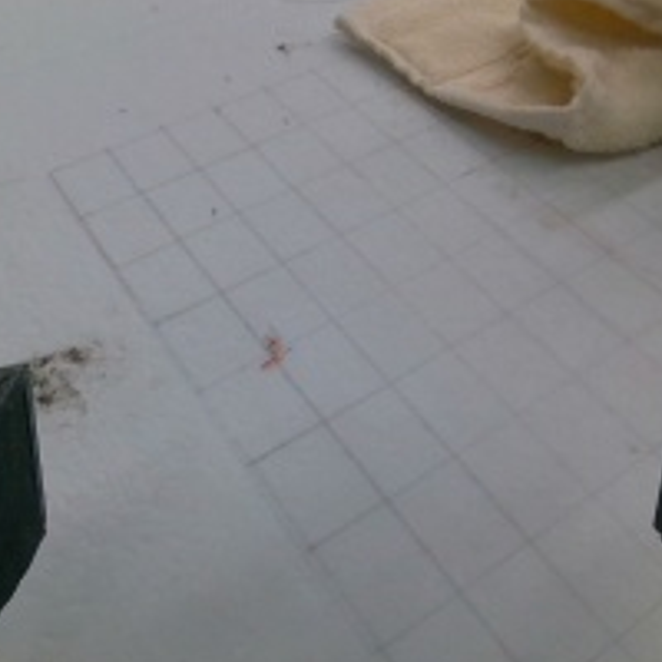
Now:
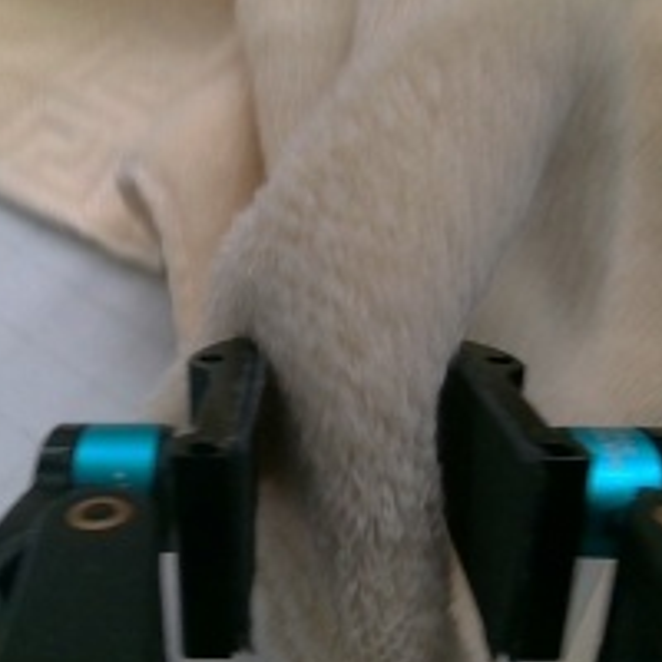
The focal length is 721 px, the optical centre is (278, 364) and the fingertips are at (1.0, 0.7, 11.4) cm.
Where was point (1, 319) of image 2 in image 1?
[424, 234]
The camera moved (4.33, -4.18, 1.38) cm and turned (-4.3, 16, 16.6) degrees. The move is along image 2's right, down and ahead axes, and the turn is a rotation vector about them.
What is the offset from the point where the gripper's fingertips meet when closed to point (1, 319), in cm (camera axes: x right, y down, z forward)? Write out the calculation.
Same point in image 1: (424, 234)
Lens distortion: small
With the camera's turn undone = (424, 234) rotated by (4.3, -16, -16.6) degrees = (173, 172)
Shift in x = 173 - 1 = 172 px
Pixels from centre = 173 - 278 = -105 px
Depth = (focal length * move right - pixels from centre * move ahead) / shift = (721 * 4.33 - (-105) * 1.38) / 172 = (3121.93 - (-144.9)) / 172 = 3266.83 / 172 = 19.0 cm
Right of the camera = (x - centre x) * depth / focal length = (1 - 278) * 19.0 / 721 = -7.3 cm
Down from the camera = (y - centre y) * depth / focal length = (319 - 364) * 19.0 / 721 = -1.2 cm
Offset = (right, down, depth) - fingertips = (-7.3, -1.2, 19.0) - (1.0, 0.7, 11.4) = (-8.3, -1.9, 7.6) cm
Between the fingers? no
